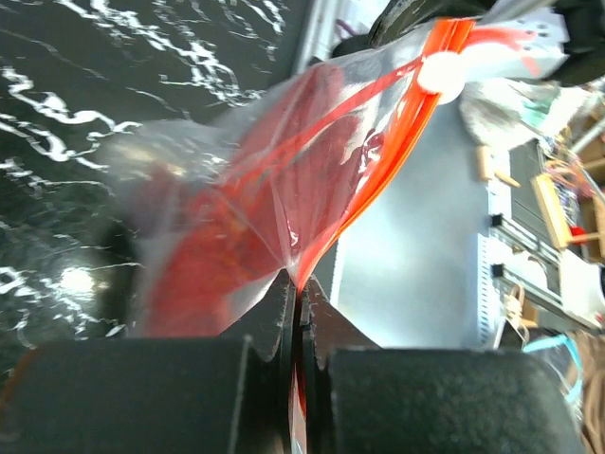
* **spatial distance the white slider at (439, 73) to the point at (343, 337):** 10 centimeters.
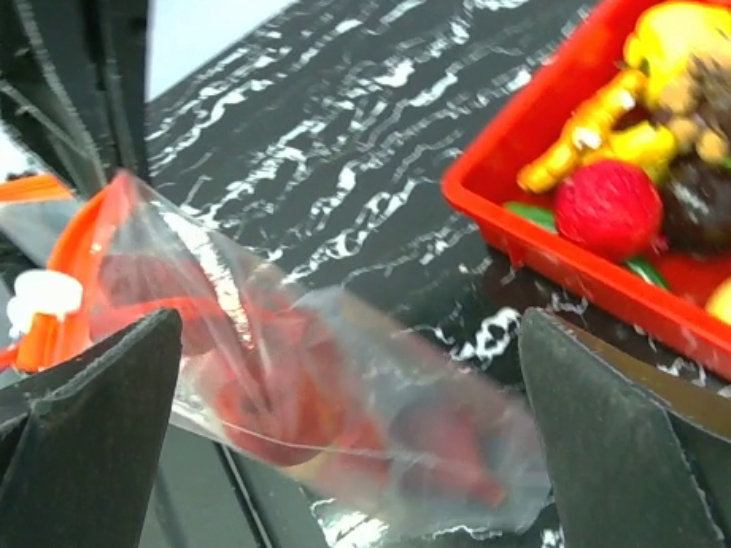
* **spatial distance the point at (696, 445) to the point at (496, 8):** 66 centimeters.
